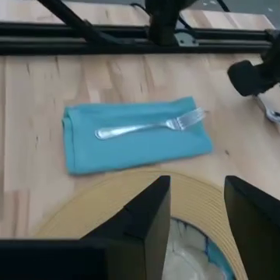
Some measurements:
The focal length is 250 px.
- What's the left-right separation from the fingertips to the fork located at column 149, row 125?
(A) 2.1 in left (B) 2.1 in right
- A
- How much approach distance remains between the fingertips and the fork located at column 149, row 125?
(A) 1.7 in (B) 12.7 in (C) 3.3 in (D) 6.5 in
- B
